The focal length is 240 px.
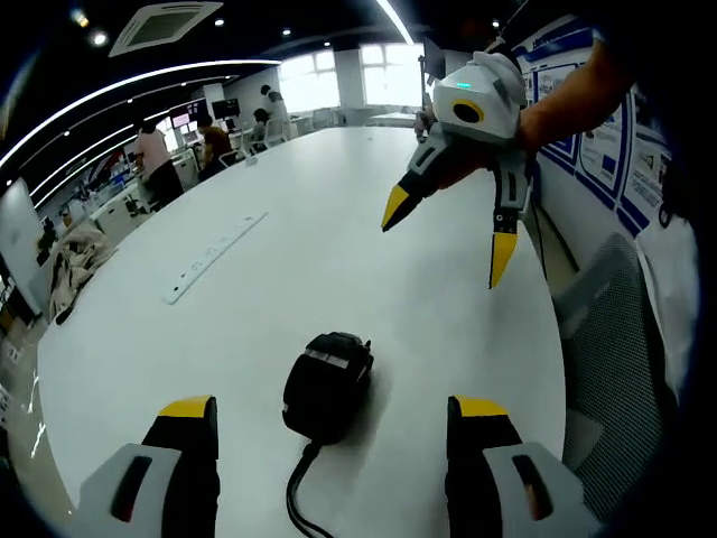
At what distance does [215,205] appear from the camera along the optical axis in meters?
0.60

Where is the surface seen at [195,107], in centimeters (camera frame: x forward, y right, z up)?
(227.8, -223.0, 263.1)

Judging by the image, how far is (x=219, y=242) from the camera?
43.6cm

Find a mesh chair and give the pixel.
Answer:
(610,325)

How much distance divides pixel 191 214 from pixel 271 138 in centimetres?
331.0

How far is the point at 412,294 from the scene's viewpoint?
29.7cm

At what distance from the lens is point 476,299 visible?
0.917ft

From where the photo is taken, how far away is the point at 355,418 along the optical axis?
0.19 m

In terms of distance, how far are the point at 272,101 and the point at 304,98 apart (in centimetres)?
192.9

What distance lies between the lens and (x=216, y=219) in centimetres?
52.6

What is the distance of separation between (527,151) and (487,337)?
0.21 m

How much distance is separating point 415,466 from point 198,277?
415 mm

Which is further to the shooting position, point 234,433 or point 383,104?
point 383,104

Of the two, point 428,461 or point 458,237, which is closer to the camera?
point 428,461

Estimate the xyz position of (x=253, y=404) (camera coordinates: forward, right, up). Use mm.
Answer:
(206, -92, -121)

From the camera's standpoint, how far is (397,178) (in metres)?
0.61

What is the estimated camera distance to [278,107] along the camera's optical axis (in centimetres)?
305.7
